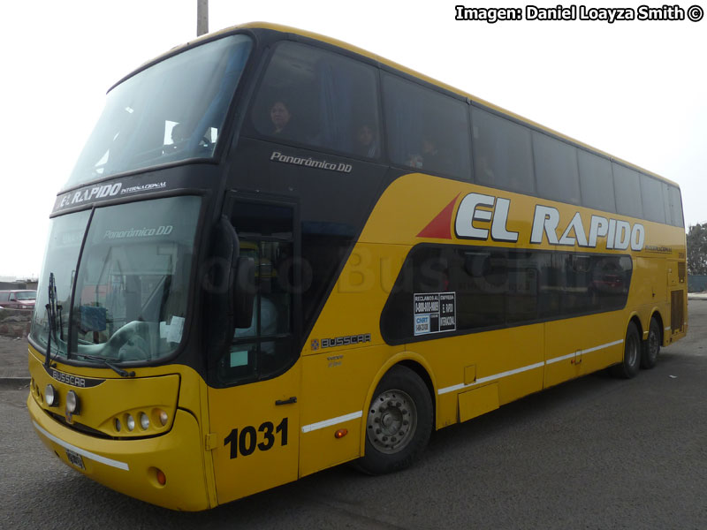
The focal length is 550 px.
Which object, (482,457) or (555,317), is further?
(555,317)

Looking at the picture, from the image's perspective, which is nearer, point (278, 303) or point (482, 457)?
point (278, 303)

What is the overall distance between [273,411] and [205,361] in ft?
2.42

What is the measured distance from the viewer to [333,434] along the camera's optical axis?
4.61 m

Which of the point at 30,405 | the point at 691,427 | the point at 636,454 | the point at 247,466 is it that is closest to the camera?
the point at 247,466

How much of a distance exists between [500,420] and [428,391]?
2289mm

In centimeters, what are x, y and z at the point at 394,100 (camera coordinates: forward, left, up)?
(544, -41, 163)

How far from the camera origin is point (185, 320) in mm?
3666

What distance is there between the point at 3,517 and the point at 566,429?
19.4ft

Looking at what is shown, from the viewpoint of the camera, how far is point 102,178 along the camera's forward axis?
4457mm

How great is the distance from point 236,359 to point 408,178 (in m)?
2.57

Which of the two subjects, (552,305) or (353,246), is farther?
(552,305)

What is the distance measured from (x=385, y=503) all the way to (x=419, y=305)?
190 centimetres

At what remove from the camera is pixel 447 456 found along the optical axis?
19.1 feet

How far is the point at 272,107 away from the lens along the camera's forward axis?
429 cm

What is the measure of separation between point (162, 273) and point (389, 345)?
2.26m

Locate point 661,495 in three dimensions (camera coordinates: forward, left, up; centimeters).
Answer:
(468, -261, -196)

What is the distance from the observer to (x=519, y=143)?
7.25 metres

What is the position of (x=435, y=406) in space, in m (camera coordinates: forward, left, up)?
(5.70, -0.84, -1.47)

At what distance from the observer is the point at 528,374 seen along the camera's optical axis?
7125mm

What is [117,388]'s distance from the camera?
12.2 feet

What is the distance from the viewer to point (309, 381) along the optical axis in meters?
4.42

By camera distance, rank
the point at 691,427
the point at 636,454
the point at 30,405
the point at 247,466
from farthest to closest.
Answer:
the point at 691,427 > the point at 636,454 > the point at 30,405 > the point at 247,466
